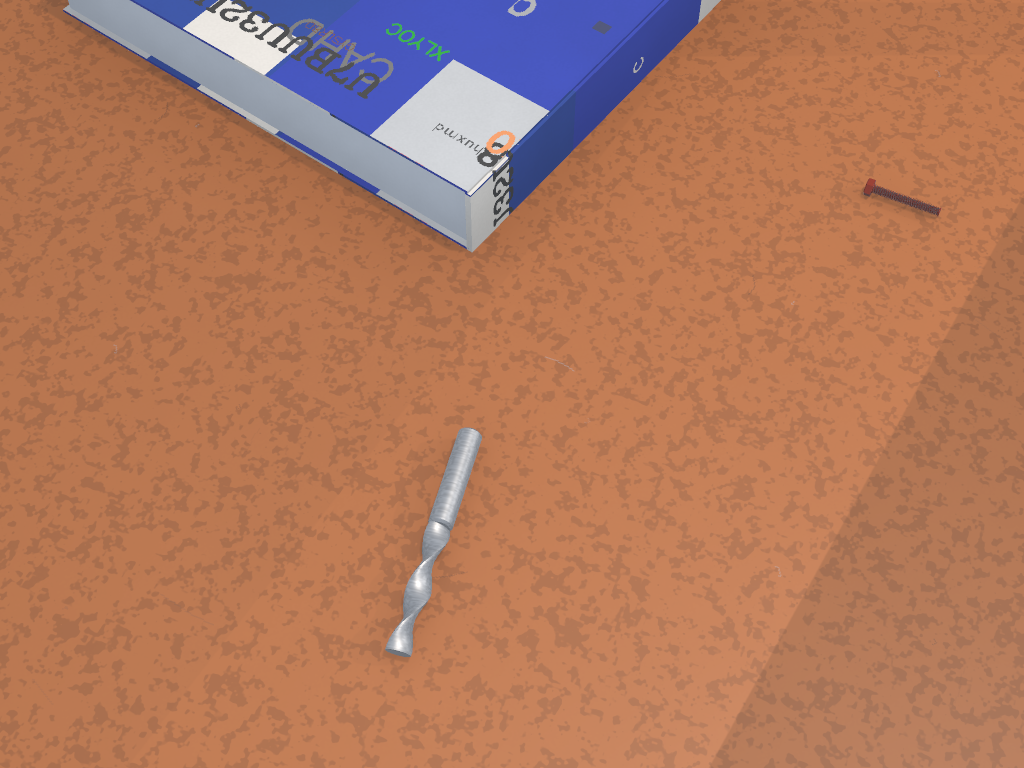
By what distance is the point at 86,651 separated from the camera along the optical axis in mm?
363

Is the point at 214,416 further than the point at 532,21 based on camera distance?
No

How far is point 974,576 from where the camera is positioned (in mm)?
375

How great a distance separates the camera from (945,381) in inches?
16.07

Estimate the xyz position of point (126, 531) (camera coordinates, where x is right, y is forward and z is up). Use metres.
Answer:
(-0.098, 0.382, -0.037)

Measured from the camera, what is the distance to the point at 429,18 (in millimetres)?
451

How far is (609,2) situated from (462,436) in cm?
15.1

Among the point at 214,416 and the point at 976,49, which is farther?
the point at 976,49

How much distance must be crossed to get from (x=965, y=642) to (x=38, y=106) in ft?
1.03

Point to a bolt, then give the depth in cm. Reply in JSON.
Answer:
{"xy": [898, 197], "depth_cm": 44.2}

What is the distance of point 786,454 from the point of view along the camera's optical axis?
0.40 m

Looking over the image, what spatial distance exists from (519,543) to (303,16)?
0.588ft

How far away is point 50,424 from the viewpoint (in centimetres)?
40.0

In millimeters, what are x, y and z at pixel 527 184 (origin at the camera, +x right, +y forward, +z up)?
(5, 441, 59)

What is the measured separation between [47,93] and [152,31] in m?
0.04

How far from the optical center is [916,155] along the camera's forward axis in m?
0.46

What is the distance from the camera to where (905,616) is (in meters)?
0.37

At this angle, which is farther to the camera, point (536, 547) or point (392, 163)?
point (392, 163)
